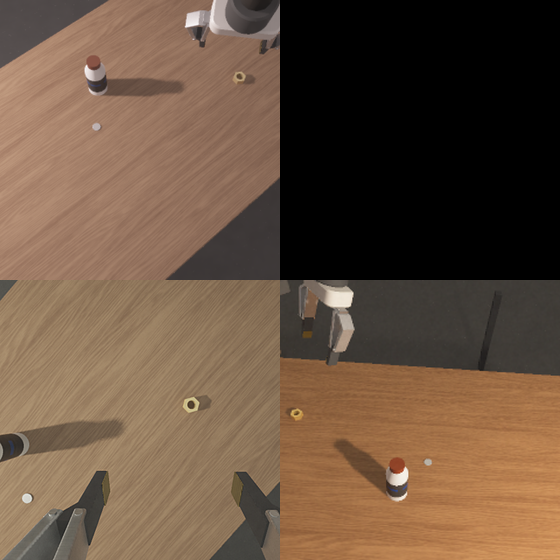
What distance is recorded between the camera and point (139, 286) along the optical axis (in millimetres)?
361

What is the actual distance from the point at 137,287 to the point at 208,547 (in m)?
0.516

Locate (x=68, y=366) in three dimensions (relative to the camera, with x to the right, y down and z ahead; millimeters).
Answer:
(-133, -100, 375)

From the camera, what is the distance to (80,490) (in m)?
0.382

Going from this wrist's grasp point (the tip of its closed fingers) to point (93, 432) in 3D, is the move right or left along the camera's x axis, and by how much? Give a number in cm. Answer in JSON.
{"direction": "left", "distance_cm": 11.2}

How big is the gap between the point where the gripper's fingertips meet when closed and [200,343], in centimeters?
29.4

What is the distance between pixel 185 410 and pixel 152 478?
5.74 inches

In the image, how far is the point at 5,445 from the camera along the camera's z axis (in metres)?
0.327

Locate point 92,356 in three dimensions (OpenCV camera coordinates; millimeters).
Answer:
(-89, -119, 371)

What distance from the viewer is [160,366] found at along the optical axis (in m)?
0.363

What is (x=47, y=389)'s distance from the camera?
0.379m

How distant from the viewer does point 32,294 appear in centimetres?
37.5

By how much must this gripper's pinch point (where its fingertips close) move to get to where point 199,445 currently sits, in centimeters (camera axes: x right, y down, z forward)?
(9.1, -0.1, 20.9)

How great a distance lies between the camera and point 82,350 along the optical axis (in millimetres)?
372

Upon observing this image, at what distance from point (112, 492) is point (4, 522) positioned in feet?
0.707

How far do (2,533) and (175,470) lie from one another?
0.354 m

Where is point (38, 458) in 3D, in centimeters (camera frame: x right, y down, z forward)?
(-19.2, 7.4, 38.5)

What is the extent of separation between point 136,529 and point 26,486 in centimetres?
22.7

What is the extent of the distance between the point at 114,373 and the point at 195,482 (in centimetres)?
26.0

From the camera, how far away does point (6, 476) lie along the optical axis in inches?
15.37

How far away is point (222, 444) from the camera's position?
1.183 feet
